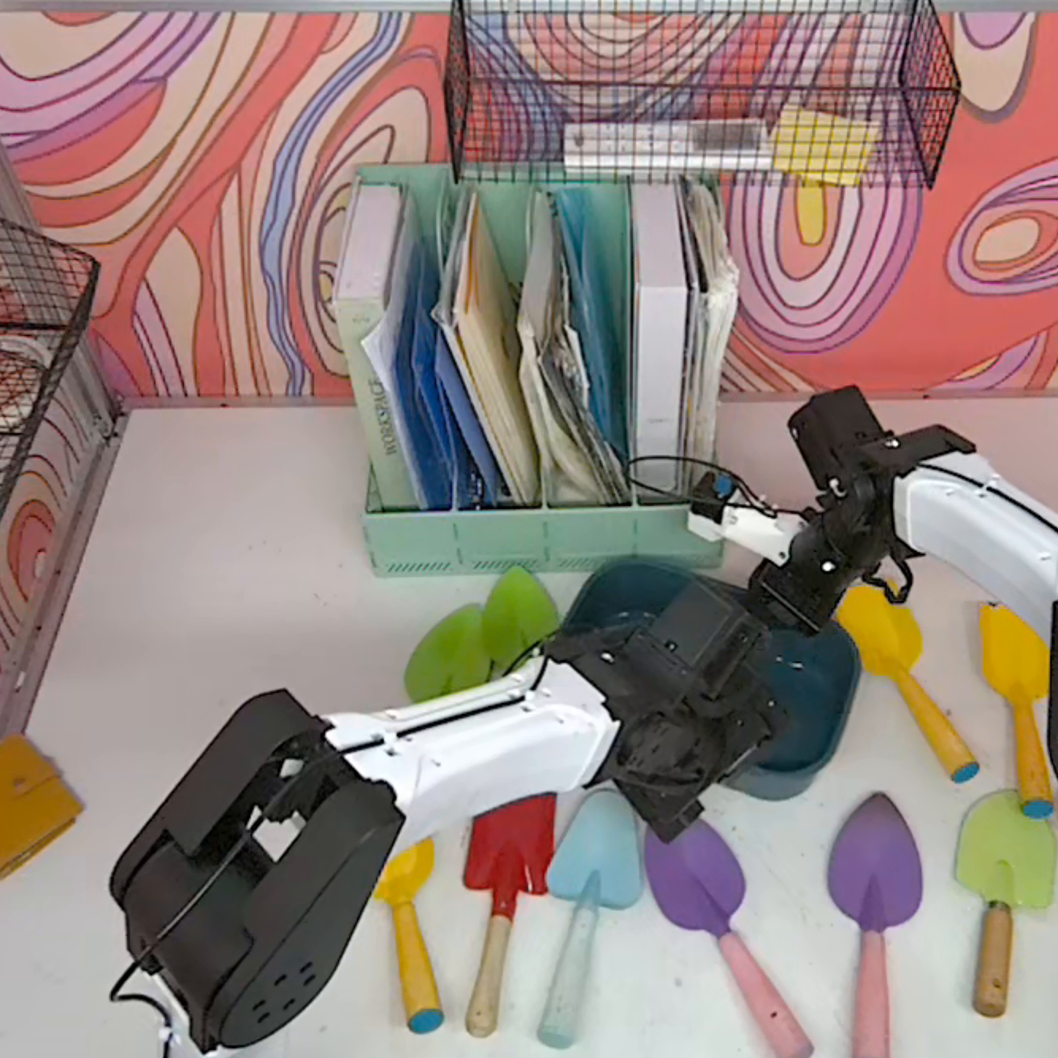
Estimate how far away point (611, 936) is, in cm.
87.5
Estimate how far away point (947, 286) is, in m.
1.170
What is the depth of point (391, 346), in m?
0.945
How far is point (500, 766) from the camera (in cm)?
57.6
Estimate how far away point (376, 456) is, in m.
1.057
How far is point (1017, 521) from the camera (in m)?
0.686
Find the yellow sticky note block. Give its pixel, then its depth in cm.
(11, 801), 94.0 cm
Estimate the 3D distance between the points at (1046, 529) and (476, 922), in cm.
50.1
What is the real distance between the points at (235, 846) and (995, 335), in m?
0.960
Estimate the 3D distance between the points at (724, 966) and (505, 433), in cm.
48.0
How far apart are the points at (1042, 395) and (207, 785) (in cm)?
103.4
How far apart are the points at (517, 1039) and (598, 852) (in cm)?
14.6
